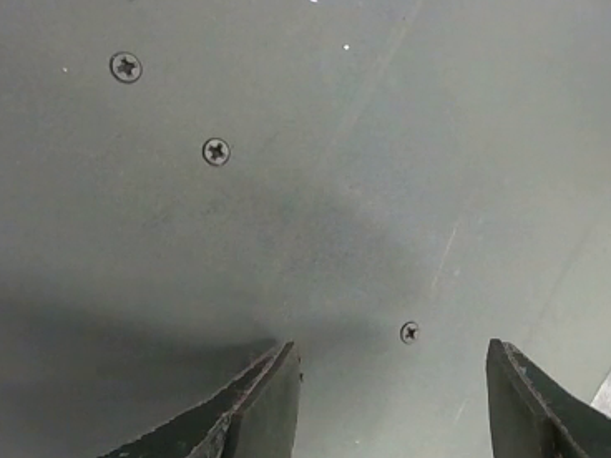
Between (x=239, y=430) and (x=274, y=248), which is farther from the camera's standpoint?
(x=274, y=248)

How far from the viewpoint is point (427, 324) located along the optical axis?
0.170 m

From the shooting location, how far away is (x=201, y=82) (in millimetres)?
139

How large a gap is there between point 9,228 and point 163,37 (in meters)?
0.046

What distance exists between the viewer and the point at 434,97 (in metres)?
0.164

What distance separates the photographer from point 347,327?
160mm

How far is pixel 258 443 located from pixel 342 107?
8.0 centimetres

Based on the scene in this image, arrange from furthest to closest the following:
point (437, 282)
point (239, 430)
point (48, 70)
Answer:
point (437, 282) > point (48, 70) > point (239, 430)

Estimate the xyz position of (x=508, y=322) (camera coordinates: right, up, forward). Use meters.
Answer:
(0.059, -0.027, 0.183)

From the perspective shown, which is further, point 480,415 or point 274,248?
point 480,415

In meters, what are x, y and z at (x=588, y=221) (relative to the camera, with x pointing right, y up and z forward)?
(0.088, 0.003, 0.194)

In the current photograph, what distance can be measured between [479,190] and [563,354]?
64 mm

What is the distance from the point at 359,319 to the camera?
0.528 ft

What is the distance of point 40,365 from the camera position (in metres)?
0.131

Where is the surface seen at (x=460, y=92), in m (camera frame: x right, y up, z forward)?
(0.040, 0.035, 0.168)

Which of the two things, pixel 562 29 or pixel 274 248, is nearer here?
pixel 274 248

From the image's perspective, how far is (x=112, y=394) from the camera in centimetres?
13.7

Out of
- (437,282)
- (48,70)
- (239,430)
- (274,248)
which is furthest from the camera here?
(437,282)

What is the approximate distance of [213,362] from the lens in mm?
146

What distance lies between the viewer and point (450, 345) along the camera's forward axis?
0.175 meters

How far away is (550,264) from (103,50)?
132 millimetres

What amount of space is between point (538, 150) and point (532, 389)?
0.305 ft

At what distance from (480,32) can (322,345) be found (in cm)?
9.0
